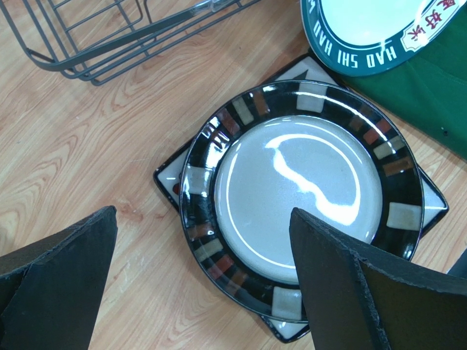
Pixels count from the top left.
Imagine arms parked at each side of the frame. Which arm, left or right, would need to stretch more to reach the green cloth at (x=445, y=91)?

left

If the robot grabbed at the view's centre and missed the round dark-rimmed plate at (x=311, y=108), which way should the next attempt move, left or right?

right

